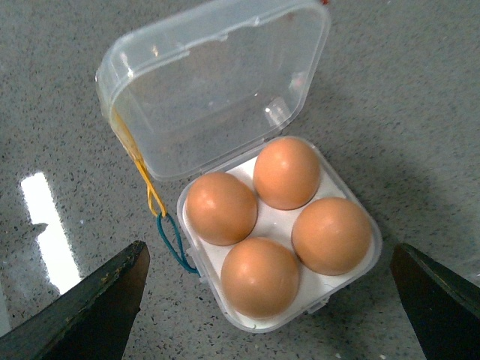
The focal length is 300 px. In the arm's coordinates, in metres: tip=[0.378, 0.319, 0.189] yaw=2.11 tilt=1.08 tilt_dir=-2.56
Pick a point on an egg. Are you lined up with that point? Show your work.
Egg: pixel (259, 277)
Spot straight below the gripper: (264, 284)
Offset right in the image ~ -0.002 m
Offset up in the image ~ 0.004 m
Image right, in the arm's axes = (cos(yaw), sin(yaw)) = (cos(2.11), sin(2.11)) = (-0.513, 0.858)
Image up, in the arm's axes = (-sin(yaw), cos(yaw)) = (-0.858, -0.513)
Move = offset right * image right + offset up * image up = -0.002 * (-0.513, 0.858) + 0.004 * (-0.858, -0.513) = (-0.002, -0.004) m
Target = tip + move = (0.378, 0.319) + (-0.002, -0.004) = (0.376, 0.315) m
Distance to move = sqrt((-0.002)**2 + (-0.004)**2) = 0.004 m
Lined up (within 0.02 m)? 0.004 < 0.02, so yes
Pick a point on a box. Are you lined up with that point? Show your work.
Box: pixel (264, 325)
Spot straight below the gripper: (264, 284)
Offset right in the image ~ -0.001 m
Offset up in the image ~ -0.015 m
Image right, in the arm's axes = (cos(yaw), sin(yaw)) = (cos(2.11), sin(2.11)) = (-0.513, 0.858)
Image up, in the arm's axes = (-sin(yaw), cos(yaw)) = (-0.858, -0.513)
Move = offset right * image right + offset up * image up = -0.001 * (-0.513, 0.858) + (-0.015) * (-0.858, -0.513) = (0.013, 0.007) m
Target = tip + move = (0.378, 0.319) + (0.013, 0.007) = (0.391, 0.326) m
Distance to move = sqrt(0.013**2 + 0.007**2) = 0.015 m
Lined up (within 0.02 m)? 0.015 < 0.02, so yes
